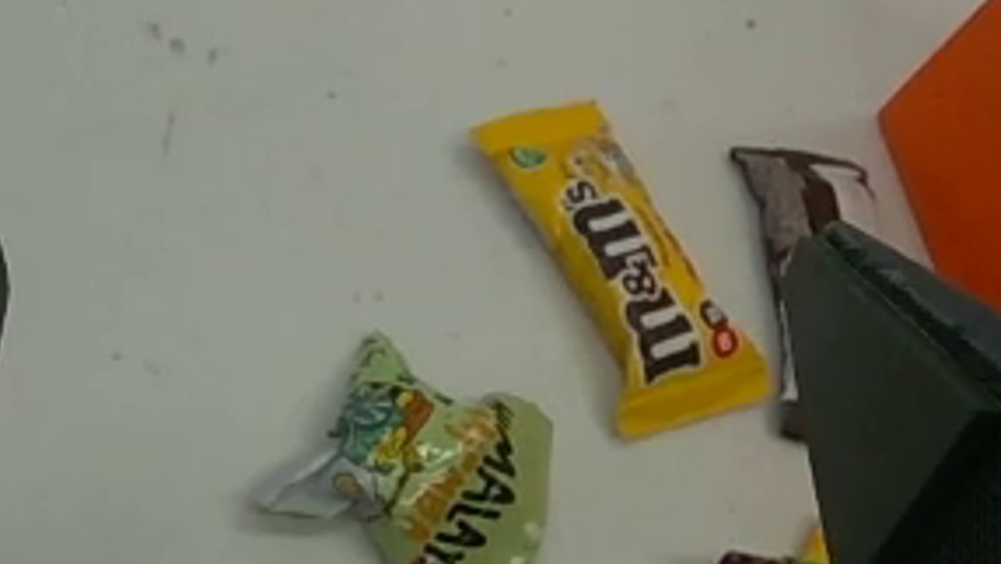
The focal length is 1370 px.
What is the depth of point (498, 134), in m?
0.535
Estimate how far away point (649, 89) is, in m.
0.589
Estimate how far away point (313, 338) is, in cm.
47.9
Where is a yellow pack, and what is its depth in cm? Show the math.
Position in the image: (691, 362)
Edges: (550, 111), (701, 415)
Size in pixels = √((701 − 550)² + (415 − 111)²) = 339 px
Physical size ≈ 13.1 cm
Depth = focal length × physical size ÷ size in pixels = 1370 × 13.1 ÷ 339 = 52.9 cm
